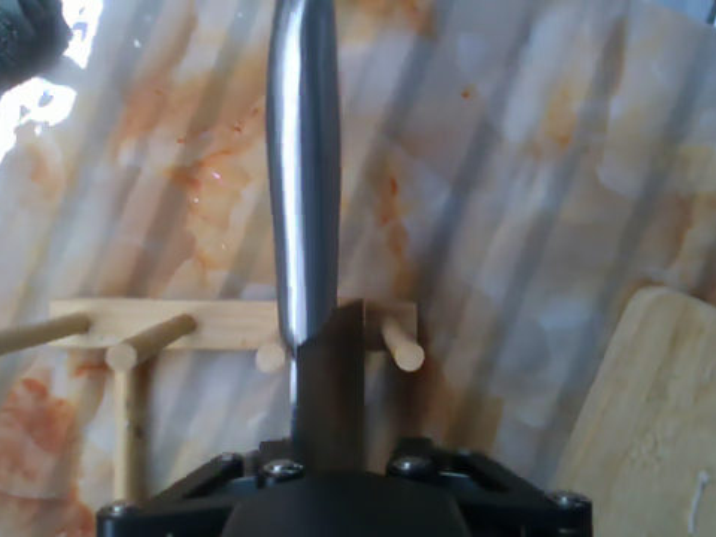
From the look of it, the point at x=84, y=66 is 0.295 m from the camera.
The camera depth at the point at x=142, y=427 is 0.300 m.
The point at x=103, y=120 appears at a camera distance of 0.296 m.
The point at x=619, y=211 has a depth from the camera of 0.306 m.
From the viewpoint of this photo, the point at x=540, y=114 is 0.304 m away.
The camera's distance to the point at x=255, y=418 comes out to 0.303 m.
